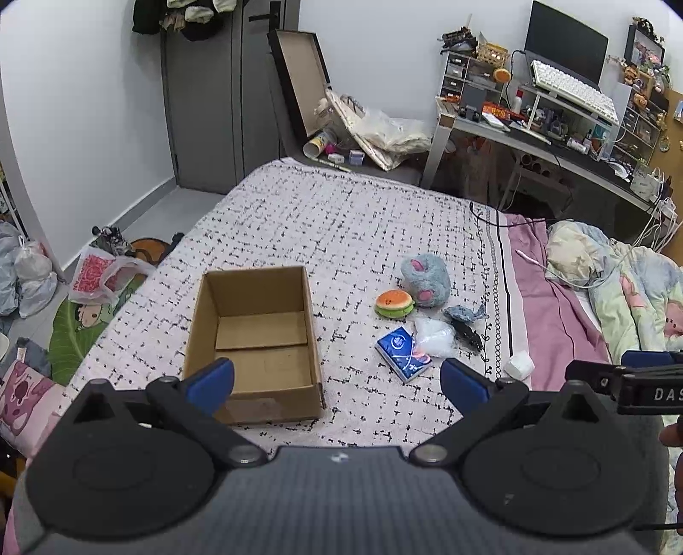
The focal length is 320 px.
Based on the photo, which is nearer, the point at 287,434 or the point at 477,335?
the point at 287,434

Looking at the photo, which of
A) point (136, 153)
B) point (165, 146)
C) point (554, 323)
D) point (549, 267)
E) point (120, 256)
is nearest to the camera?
point (554, 323)

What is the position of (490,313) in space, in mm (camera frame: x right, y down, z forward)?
(276, 51, 530)

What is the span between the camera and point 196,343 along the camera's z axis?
370mm

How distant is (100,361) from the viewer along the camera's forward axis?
38.8 centimetres

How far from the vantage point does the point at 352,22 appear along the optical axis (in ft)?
3.039

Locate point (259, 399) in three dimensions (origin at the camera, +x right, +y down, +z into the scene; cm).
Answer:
(-8.4, 12.1, 31.7)

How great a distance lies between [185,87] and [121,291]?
105.6 centimetres

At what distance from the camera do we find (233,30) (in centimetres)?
101.8

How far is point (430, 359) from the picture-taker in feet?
1.428

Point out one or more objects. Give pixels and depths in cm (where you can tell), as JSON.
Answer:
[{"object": "clear plastic bag", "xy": [434, 336]}, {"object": "cluttered desk", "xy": [555, 141], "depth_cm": 80.0}, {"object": "grey-blue plush", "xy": [426, 280], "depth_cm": 48.3}, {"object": "burger toy", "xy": [394, 303], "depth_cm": 48.5}, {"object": "floor", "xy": [58, 302]}, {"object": "blue tissue pack", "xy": [402, 352], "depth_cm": 43.0}]

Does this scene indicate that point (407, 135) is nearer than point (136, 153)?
Yes

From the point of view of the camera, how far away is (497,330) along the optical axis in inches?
19.99

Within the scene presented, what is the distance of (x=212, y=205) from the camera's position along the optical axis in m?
1.561

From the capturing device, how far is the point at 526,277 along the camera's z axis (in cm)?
62.3

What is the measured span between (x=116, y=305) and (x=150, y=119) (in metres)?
0.995

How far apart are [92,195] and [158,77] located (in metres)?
0.699

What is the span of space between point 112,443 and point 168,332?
46.3 centimetres
